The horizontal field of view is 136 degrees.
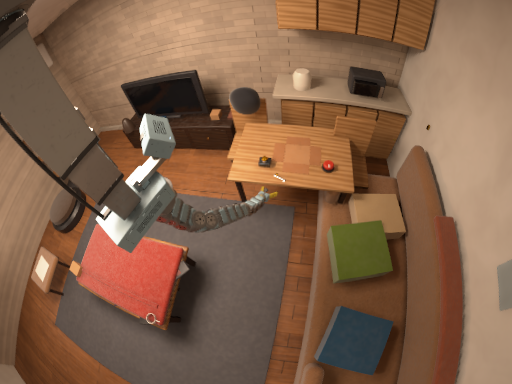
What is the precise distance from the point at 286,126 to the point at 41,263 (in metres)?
3.735

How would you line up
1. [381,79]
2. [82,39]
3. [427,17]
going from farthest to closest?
[82,39] > [381,79] > [427,17]

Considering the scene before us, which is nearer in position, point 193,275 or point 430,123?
point 430,123

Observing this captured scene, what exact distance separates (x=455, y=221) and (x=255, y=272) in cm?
180.6

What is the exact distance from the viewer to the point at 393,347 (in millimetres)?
1112

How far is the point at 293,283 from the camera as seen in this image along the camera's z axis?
1928mm

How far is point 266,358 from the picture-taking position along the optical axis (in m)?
1.545

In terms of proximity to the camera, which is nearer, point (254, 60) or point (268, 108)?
point (254, 60)

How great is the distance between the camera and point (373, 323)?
3.737ft

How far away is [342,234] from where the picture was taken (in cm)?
150.6

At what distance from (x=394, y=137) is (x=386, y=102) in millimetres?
475

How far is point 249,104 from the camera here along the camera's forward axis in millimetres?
1888

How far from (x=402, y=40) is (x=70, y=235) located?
492.9 cm

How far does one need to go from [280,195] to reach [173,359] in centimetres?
214.8

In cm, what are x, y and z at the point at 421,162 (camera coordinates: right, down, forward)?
(135.8, -24.2, 139.8)

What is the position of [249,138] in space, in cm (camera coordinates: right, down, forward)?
(-6.2, -50.7, 200.2)

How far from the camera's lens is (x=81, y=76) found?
8.603ft

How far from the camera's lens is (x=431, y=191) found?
49.00 inches

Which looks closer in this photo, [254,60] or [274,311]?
[274,311]

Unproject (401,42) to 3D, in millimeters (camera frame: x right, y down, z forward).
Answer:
(1345, -1382, 1331)

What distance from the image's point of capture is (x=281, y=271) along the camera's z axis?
198.6 cm

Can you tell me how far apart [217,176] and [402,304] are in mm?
2458

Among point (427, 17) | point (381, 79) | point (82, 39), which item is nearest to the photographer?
point (427, 17)
